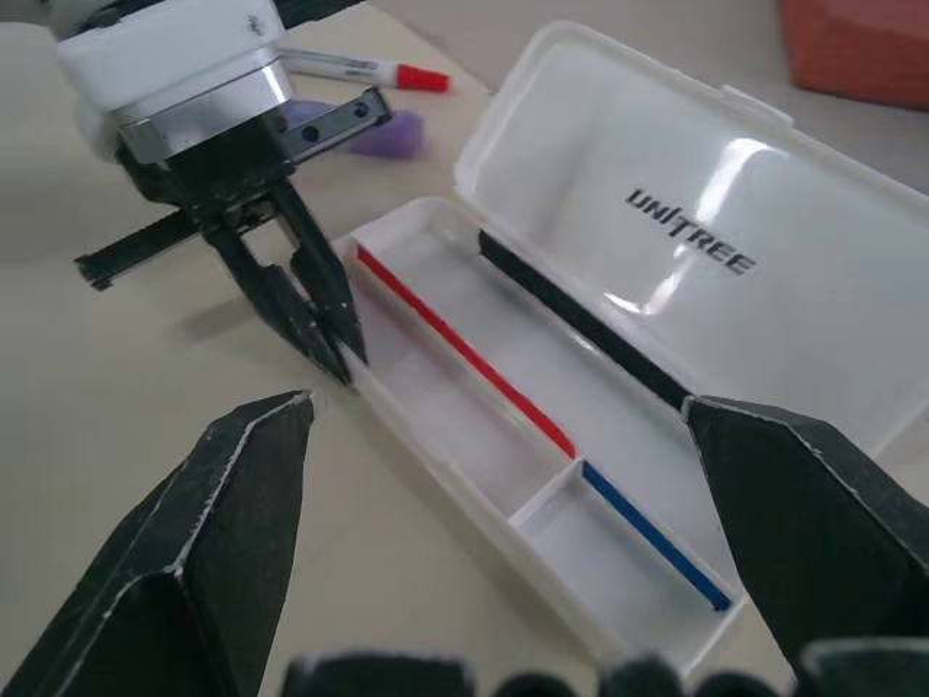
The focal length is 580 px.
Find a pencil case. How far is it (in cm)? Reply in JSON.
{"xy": [581, 363], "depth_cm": 22.8}
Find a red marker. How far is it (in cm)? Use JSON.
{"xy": [356, 64], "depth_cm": 34.9}
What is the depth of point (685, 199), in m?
0.208
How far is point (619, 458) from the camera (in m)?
0.202
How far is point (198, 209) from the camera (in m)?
0.186
